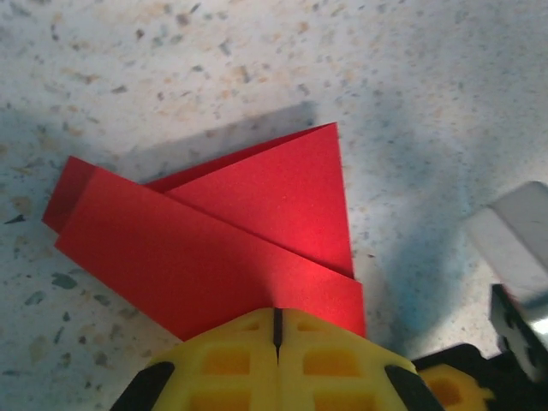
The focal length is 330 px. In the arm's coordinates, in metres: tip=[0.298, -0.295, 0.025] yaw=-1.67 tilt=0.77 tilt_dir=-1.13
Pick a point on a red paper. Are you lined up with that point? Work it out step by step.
Red paper: at (194, 271)
Where the gripper would land if it went straight down: (250, 311)
Gap right in the image ≈ -0.023 m
Gap up in the image ≈ 0.021 m
Image right, in the arm's axes = (cos(yaw), sin(yaw)) = (cos(-1.67), sin(-1.67)) = (-0.099, -0.995)
Image up, in the arm's axes = (-sin(yaw), cos(yaw)) = (0.995, -0.099)
Move = gap right × image right + gap up × image up = -0.023 × (-0.099, -0.995) + 0.021 × (0.995, -0.099) = (0.023, 0.021) m
Target = tip + move = (0.298, -0.295) + (0.023, 0.021) = (0.321, -0.274) m
Length of the move = √(0.023² + 0.021²) = 0.031 m
Lined up (within 0.02 m)? 0.031 ≥ 0.02, so no
